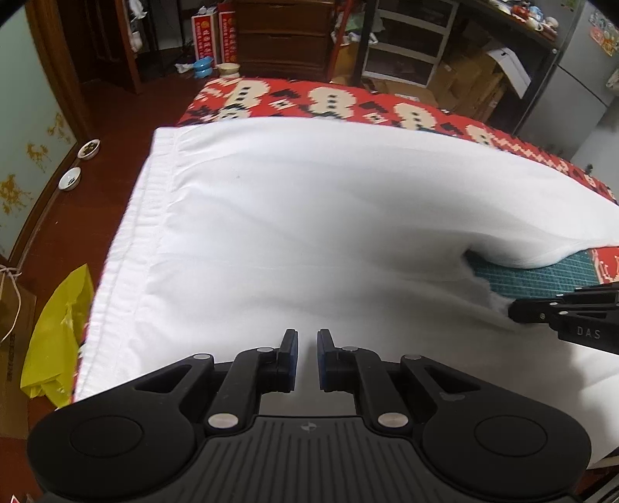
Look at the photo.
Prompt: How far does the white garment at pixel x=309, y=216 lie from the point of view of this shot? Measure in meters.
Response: about 0.241 m

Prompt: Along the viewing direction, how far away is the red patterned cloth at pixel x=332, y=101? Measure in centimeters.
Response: about 35.8 cm

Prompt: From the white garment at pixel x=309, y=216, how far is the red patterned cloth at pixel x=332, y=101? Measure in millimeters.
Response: about 229 mm

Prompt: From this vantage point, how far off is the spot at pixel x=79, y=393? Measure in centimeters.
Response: about 15.2 cm

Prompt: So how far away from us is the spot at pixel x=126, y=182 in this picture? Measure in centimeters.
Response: about 90.3 cm

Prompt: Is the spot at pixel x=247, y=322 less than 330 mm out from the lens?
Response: yes

